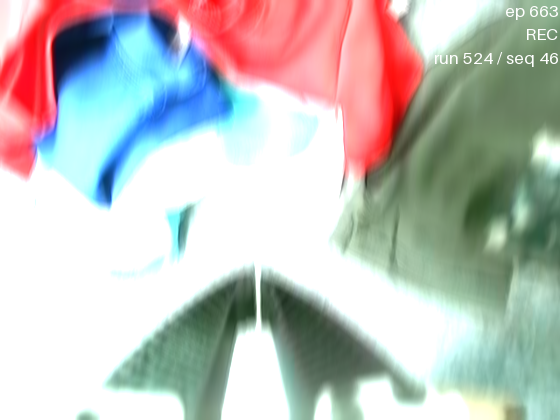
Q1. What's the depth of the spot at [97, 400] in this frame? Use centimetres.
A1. 7.3 cm.

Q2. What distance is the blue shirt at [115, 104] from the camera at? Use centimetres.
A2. 16.9 cm.

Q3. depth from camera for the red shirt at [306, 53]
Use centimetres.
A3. 18.2 cm.

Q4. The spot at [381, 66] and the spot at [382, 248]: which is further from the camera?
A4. The spot at [382, 248].

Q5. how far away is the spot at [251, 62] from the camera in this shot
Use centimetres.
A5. 18.4 cm.

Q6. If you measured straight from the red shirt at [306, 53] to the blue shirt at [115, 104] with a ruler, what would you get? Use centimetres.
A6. 8.8 cm.

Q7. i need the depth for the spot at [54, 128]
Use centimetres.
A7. 17.3 cm.

